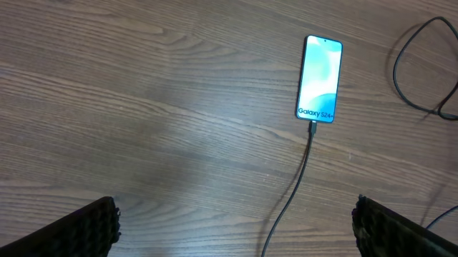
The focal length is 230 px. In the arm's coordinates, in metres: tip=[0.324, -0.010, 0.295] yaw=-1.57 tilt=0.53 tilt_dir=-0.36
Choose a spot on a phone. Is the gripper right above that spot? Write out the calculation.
Phone: at (317, 99)
Where the gripper would land: (191, 155)
Gap right in the image ≈ 0.227 m
Gap up in the image ≈ 0.104 m
Image right, in the arm's axes = (cos(yaw), sin(yaw)) = (cos(-1.57), sin(-1.57)) = (0.001, -1.000)
Image up, in the arm's axes = (-sin(yaw), cos(yaw)) = (1.000, 0.001)
Move = gap right * image right + gap up * image up = 0.227 * (0.001, -1.000) + 0.104 * (1.000, 0.001) = (0.104, -0.227) m
Target = tip + move = (0.324, -0.010) + (0.104, -0.227) = (0.428, -0.237) m
Distance to move = sqrt(0.104^2 + (-0.227)^2) = 0.250 m
Lined up (within 0.02 m)? 0.250 >= 0.02, so no
